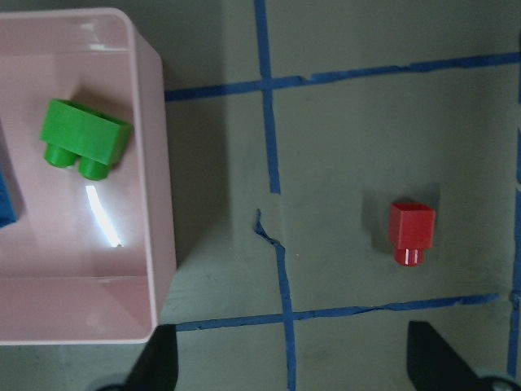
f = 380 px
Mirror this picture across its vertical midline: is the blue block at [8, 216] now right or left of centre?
Right
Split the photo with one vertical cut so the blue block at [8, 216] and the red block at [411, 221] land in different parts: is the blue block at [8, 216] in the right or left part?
Left
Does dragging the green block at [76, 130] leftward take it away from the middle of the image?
Yes
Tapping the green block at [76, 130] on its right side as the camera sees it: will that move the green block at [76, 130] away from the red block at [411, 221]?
Yes
